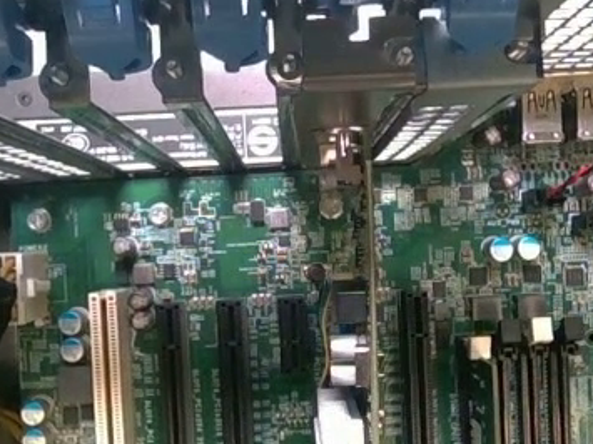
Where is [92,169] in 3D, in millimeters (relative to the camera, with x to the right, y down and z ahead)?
(-64, -16, 206)

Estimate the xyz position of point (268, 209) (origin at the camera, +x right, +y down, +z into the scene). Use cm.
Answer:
(-1.0, -0.4, 22.6)

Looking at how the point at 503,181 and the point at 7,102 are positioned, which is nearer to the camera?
the point at 7,102

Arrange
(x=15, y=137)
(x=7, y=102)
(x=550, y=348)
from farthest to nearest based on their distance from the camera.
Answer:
(x=550, y=348) > (x=15, y=137) > (x=7, y=102)

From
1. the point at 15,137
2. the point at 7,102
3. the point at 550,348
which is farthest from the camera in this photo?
the point at 550,348

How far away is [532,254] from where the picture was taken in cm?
22.0

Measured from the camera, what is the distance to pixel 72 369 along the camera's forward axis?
219 millimetres

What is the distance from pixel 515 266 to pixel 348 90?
0.131 metres

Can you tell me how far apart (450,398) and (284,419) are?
5.7 centimetres

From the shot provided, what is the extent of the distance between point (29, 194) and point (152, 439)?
9.5cm

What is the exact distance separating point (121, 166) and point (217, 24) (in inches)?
4.35

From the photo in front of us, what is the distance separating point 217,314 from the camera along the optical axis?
223mm

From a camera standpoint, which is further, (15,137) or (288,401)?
(288,401)

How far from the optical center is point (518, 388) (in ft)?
0.722

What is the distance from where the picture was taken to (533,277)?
22.5 cm

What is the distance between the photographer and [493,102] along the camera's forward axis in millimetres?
132

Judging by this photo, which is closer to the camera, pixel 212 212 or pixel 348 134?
pixel 348 134

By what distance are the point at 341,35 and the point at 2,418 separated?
17.6cm

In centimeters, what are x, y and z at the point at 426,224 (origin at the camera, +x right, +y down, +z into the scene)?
(4.5, 0.1, 22.7)

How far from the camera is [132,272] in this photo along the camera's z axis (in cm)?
22.5

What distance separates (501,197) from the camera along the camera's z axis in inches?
8.95

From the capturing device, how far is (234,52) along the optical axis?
0.359 ft

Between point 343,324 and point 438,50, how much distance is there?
0.258 feet
